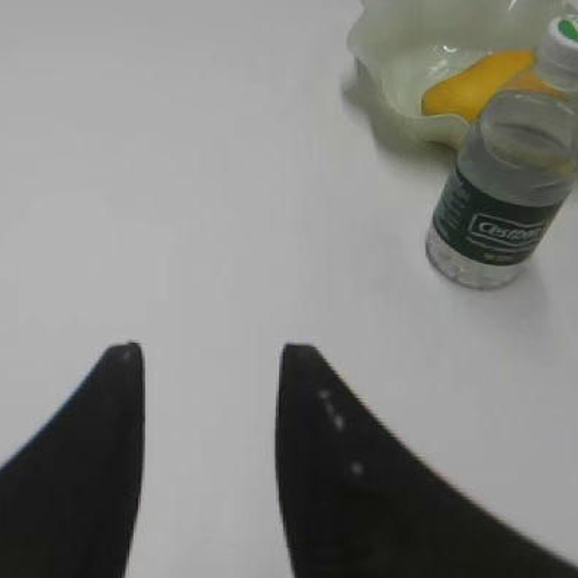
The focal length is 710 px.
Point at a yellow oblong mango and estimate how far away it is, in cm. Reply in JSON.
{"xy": [462, 93], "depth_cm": 51.5}
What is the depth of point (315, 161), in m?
0.522
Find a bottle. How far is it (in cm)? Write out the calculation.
Position in the image: (507, 186)
Endpoints: (475, 125), (575, 175)
Span in pixels = √((575 − 475)² + (175 − 125)²) = 112 px
Actual span ≈ 5.8 cm
Distance = focal length × actual span / span in pixels = 710 × 5.8 / 112 = 36.8 cm
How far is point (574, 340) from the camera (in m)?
0.426
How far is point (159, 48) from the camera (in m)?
0.610
